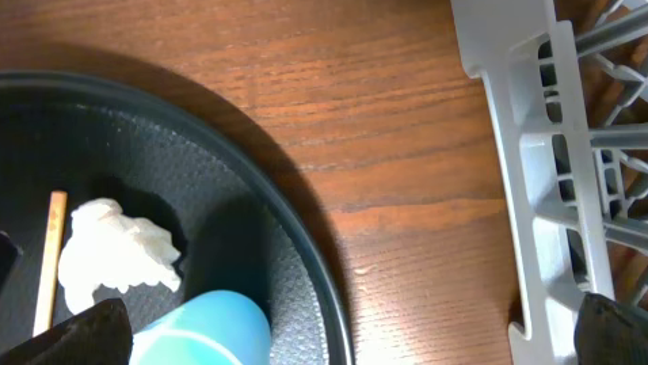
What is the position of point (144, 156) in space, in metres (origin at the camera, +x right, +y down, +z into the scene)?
(-0.107, -0.016, 0.269)

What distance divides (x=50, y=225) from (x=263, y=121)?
0.142 meters

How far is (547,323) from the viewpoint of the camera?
0.210 metres

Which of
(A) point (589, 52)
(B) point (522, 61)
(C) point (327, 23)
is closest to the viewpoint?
(B) point (522, 61)

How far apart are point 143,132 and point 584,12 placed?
272 mm

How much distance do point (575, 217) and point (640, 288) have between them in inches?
4.67

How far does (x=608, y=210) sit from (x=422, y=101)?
0.409 ft

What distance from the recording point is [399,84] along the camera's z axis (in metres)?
0.262

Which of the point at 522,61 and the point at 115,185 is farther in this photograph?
the point at 115,185

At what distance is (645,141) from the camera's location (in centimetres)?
19.4

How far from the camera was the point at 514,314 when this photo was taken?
26.9 cm

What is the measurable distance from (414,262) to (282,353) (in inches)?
3.88

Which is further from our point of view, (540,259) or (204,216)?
(204,216)

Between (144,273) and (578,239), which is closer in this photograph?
(578,239)

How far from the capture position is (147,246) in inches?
9.82

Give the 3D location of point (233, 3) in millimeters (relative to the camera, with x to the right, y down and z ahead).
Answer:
(-53, -107, 263)

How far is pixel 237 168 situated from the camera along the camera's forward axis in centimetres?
25.5

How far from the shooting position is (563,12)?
9.77 inches

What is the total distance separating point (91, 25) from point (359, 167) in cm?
18.2

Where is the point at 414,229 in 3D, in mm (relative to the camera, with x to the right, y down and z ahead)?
(56, 29, 268)

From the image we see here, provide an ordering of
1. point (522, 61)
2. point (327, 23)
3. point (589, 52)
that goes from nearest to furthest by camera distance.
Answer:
point (522, 61) → point (589, 52) → point (327, 23)

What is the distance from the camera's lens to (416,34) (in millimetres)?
259

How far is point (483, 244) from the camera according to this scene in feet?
0.875
